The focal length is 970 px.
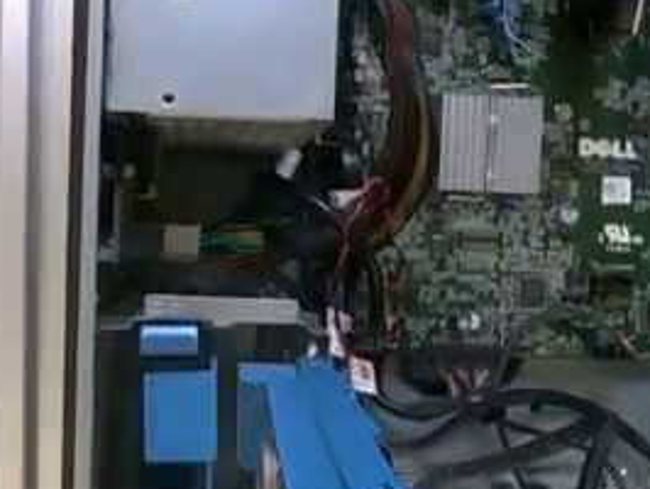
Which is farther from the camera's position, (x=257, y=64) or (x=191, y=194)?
(x=191, y=194)

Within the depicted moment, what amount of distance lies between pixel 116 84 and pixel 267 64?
0.042 metres

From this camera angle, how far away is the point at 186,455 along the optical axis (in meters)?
0.275

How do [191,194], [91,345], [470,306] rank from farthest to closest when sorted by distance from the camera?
1. [470,306]
2. [191,194]
3. [91,345]

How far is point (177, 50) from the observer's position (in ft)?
0.880

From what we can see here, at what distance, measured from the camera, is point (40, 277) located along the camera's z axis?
0.417 meters

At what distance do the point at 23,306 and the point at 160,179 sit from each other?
12.9cm

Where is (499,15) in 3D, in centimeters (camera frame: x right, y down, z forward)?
(7.4, -9.8, 42.7)

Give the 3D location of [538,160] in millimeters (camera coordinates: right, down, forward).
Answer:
(91, -36, 426)

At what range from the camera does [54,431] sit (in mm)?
414

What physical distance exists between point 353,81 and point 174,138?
9.2 centimetres

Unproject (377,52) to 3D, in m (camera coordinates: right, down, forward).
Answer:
(0.019, -0.071, 0.367)

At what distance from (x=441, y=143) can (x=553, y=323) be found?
97mm

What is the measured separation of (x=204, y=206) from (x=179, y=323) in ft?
0.269

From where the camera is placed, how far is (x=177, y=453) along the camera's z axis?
274 millimetres

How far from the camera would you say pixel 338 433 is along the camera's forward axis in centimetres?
16.7

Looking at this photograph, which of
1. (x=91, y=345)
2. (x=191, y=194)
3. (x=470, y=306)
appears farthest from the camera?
(x=470, y=306)

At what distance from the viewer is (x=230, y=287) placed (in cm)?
34.9

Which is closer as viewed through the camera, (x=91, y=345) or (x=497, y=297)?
(x=91, y=345)

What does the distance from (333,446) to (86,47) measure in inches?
5.88

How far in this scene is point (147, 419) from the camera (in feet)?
0.896

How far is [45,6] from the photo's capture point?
0.418 metres
